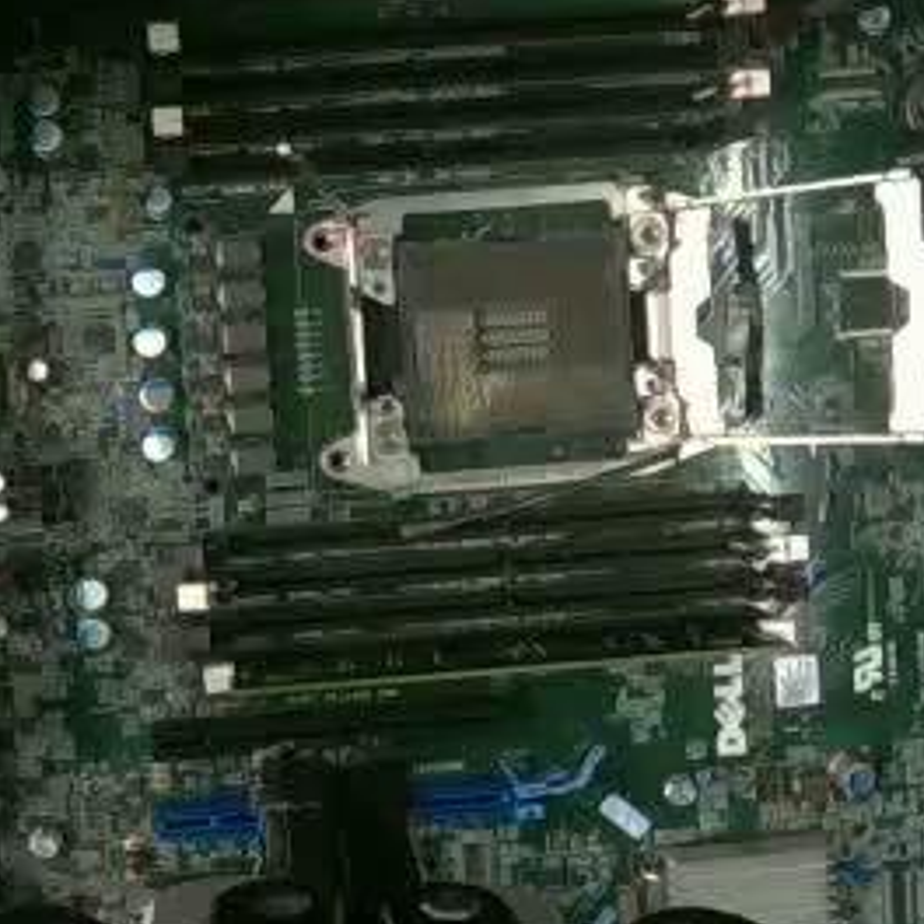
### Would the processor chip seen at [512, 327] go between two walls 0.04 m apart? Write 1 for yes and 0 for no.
0

